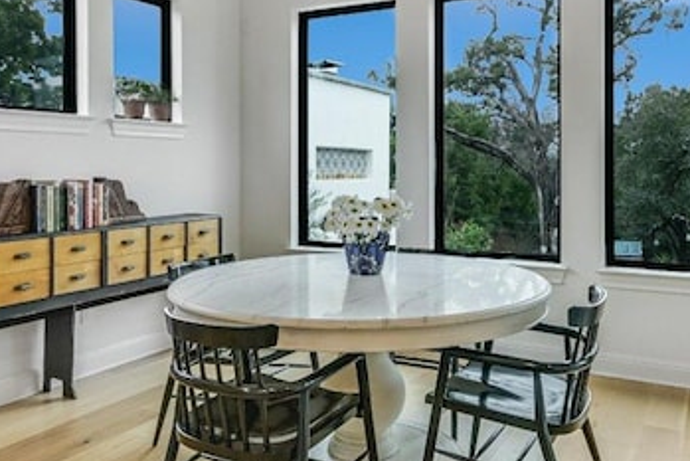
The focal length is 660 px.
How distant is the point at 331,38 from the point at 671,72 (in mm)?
2414

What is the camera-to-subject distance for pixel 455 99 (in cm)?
437

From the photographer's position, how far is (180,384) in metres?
2.09

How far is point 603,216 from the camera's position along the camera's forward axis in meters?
3.82

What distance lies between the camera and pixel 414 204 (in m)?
4.45

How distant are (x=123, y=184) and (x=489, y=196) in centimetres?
234

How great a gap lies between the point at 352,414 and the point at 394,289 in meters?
0.47

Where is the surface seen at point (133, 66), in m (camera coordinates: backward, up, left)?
(-4.44, 1.11, 1.41)

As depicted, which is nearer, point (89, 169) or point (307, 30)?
point (89, 169)

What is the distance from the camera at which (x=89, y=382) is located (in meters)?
3.98

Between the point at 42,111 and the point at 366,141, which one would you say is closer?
the point at 42,111

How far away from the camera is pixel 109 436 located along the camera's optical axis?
322cm

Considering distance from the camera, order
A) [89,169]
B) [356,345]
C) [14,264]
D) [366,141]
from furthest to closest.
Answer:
[366,141], [89,169], [14,264], [356,345]

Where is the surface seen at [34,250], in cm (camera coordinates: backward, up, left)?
(-341, -9, 153)

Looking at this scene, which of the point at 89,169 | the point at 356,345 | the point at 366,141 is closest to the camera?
the point at 356,345

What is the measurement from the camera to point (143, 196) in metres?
4.41

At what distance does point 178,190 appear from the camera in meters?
4.69

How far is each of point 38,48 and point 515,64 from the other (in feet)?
9.46

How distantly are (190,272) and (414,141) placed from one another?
199cm

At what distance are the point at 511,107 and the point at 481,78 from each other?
290mm

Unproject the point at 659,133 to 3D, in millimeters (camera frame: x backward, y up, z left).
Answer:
(-3710, 568, -1845)

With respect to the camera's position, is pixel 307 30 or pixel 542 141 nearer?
pixel 542 141

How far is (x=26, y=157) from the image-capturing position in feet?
12.1
